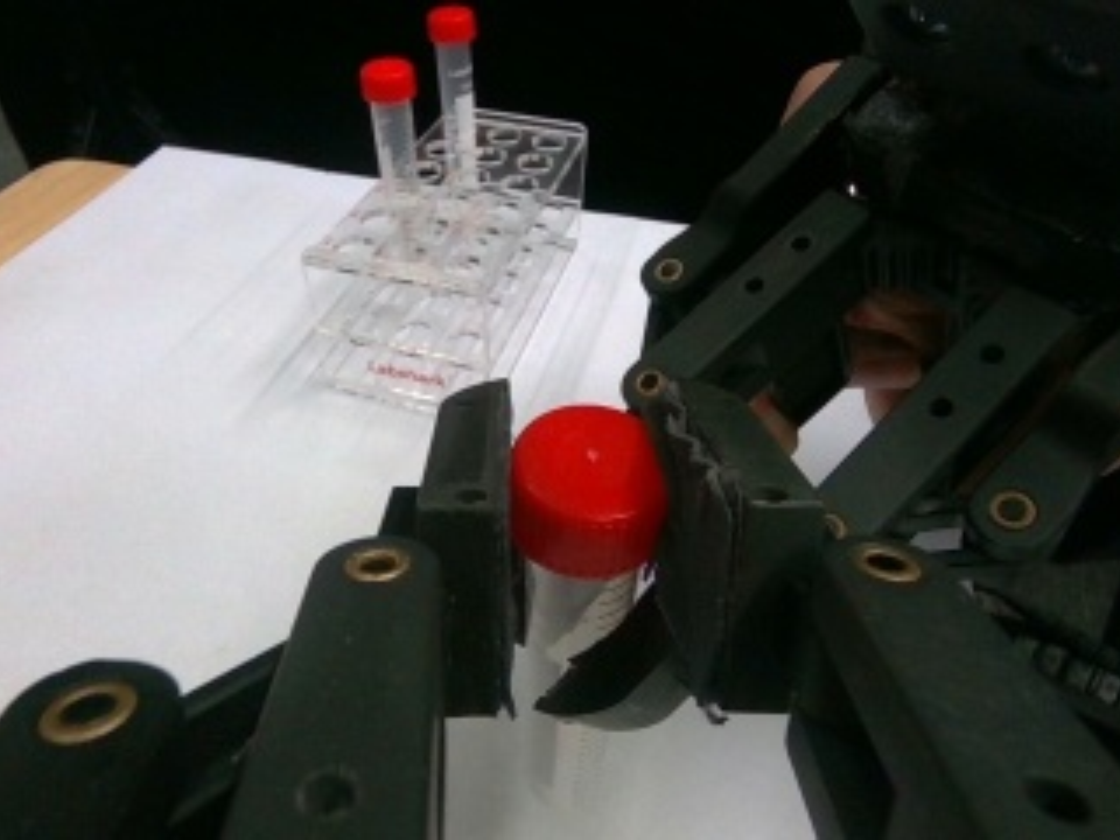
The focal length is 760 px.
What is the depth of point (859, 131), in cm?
12.5
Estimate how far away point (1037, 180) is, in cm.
11.0
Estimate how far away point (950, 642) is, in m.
0.06
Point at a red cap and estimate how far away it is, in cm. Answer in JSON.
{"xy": [589, 502], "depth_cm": 8.5}
